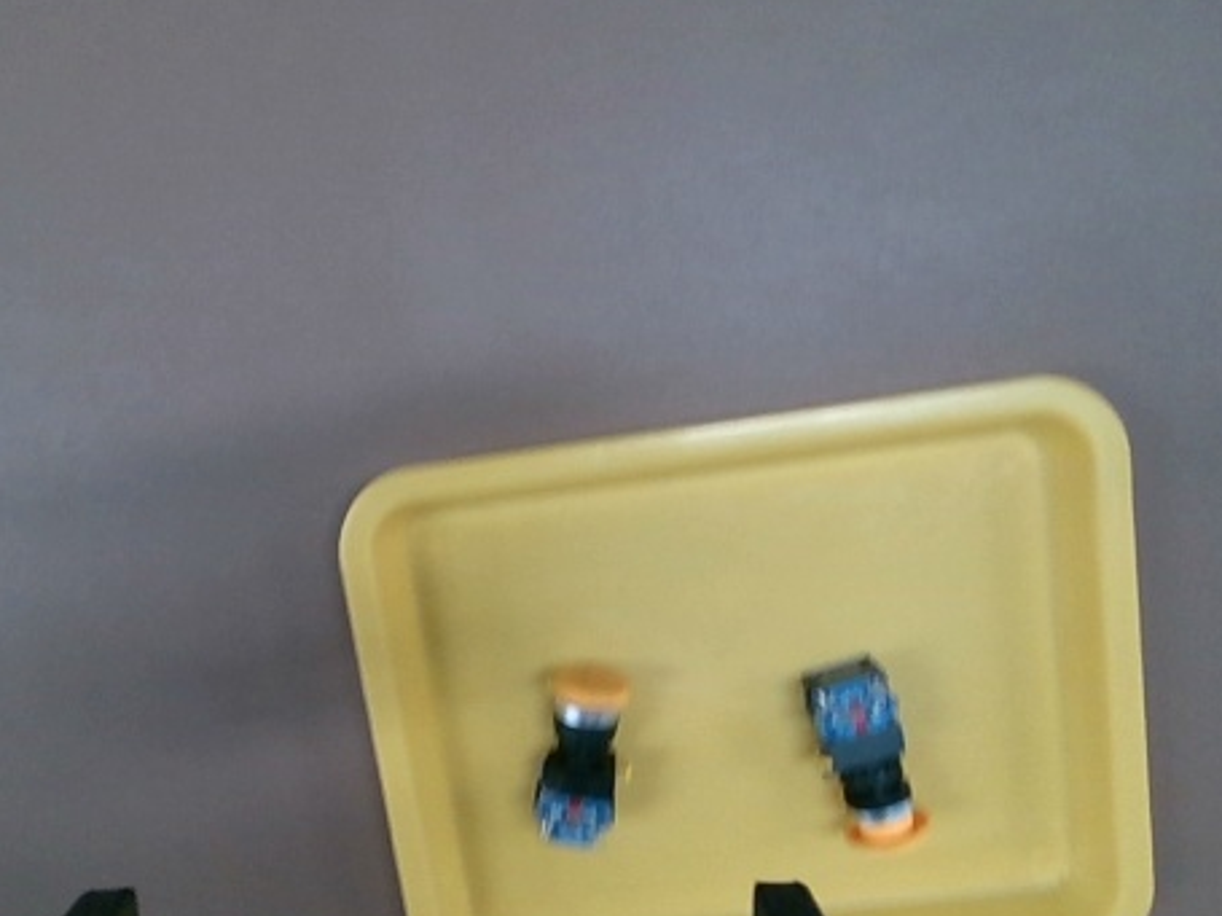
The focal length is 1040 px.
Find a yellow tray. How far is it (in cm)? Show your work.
Location: (944, 533)
Edge pixels: (379, 769), (1140, 660)
Apparent size = √((1140 - 379)² + (769 - 660)²) = 769 px
Real size ≈ 33.5 cm
Depth = focal length × real size / apparent size = 1040 × 33.5 / 769 = 45.3 cm
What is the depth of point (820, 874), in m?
0.494
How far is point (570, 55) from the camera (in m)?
0.437
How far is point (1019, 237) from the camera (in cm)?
43.3
